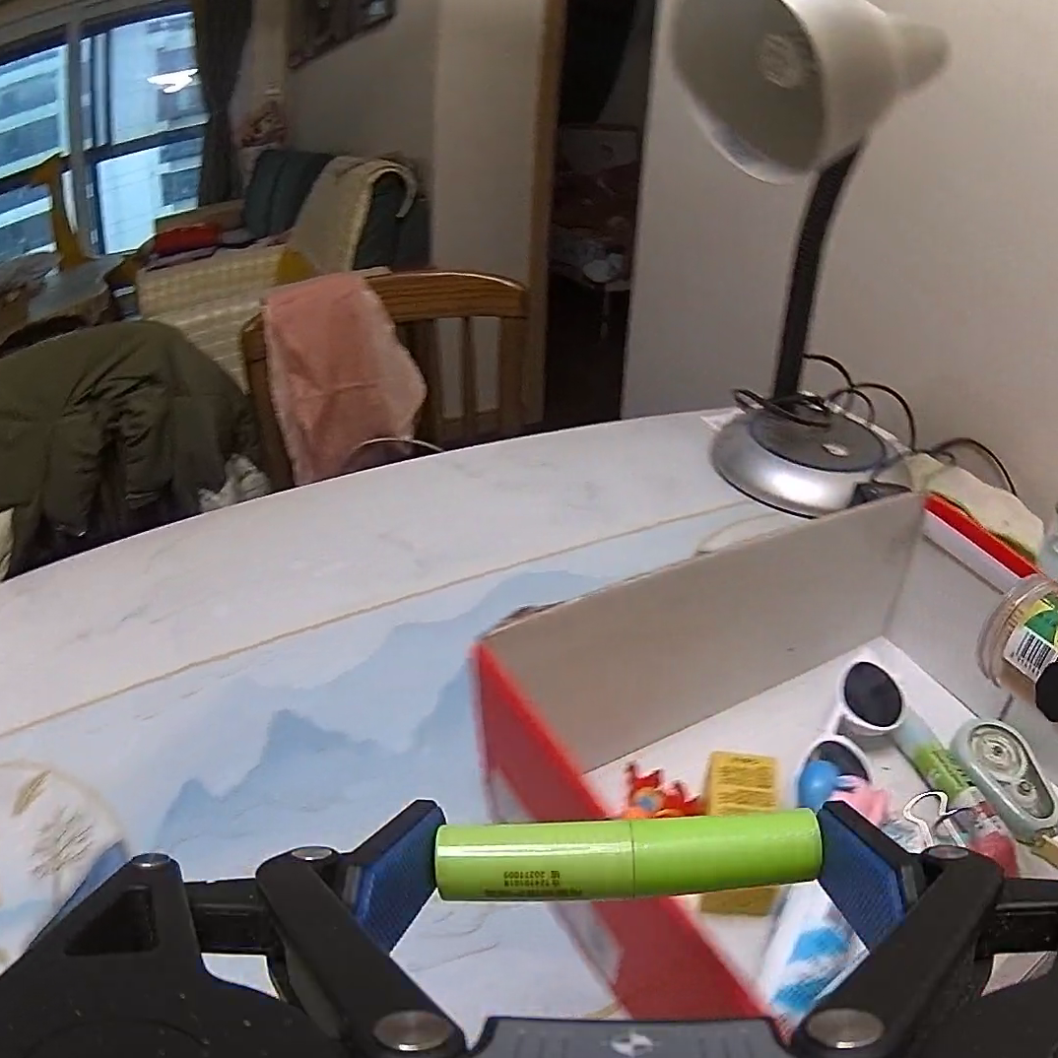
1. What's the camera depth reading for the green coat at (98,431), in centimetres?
90.9
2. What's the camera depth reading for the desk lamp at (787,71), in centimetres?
33.6
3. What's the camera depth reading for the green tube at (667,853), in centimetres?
13.4
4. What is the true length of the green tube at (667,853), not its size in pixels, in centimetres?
7.3
